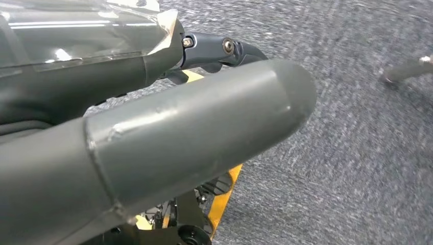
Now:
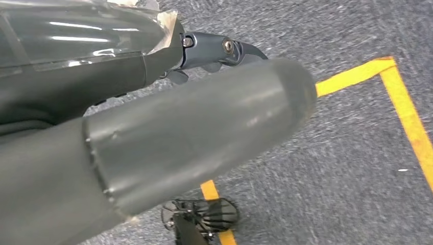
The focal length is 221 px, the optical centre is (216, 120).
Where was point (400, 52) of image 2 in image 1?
out of view
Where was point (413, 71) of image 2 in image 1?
out of view
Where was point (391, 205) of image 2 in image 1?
[357, 236]
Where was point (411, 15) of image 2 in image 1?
out of view
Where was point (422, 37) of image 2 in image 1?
out of view
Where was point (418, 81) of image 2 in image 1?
out of view
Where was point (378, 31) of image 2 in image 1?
out of view
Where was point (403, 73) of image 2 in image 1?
out of view
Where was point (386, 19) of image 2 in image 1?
out of view
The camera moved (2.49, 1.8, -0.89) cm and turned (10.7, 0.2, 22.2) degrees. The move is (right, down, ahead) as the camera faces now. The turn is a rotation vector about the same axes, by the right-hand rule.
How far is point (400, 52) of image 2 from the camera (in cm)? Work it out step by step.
Match in image 1: out of view, so can't triangulate
Depth ≈ 31.3 cm
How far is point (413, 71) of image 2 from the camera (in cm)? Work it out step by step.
Match in image 1: out of view, so can't triangulate
Depth ≈ 31.0 cm
